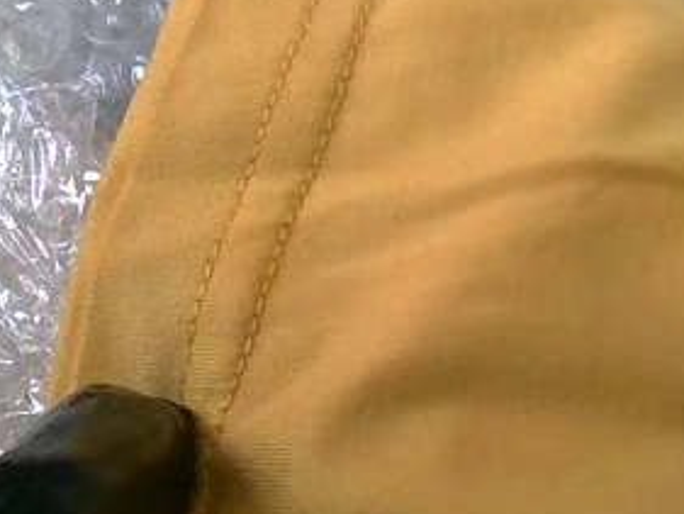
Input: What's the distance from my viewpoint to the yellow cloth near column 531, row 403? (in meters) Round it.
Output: 0.10 m
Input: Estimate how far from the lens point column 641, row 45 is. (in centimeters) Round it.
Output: 12 cm
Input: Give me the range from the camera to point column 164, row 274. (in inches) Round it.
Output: 4 in
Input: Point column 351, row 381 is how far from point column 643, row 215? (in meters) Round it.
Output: 0.04 m
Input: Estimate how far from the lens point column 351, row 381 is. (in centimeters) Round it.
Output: 10 cm
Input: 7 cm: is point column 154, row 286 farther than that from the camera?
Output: yes
